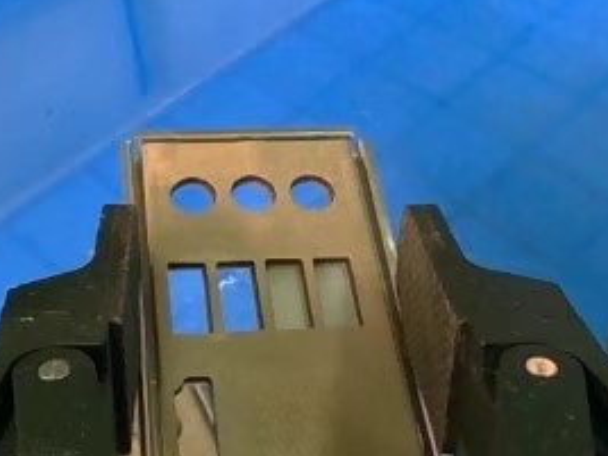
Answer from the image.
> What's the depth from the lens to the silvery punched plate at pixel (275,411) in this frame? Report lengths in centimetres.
Roughly 15.4 centimetres from the viewpoint.
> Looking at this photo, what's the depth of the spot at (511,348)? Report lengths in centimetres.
That's 12.4 centimetres.
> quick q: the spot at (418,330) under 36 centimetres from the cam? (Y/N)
Y.
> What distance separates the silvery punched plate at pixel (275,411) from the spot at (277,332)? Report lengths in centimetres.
Best guess: 1.4 centimetres.
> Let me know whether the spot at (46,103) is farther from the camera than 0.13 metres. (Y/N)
Y.
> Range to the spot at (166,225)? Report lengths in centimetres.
Maybe 17.4 centimetres.
